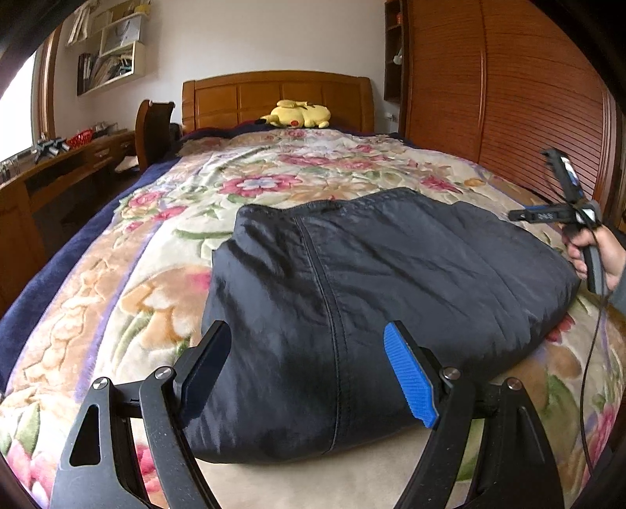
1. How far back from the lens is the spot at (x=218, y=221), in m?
~0.389 metres
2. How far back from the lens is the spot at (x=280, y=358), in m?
~0.133 metres
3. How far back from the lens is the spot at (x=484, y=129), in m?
~0.762 metres
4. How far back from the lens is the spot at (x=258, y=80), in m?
~1.292 metres
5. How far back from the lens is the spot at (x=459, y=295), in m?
~0.178 metres
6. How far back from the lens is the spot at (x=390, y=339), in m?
~0.106 metres
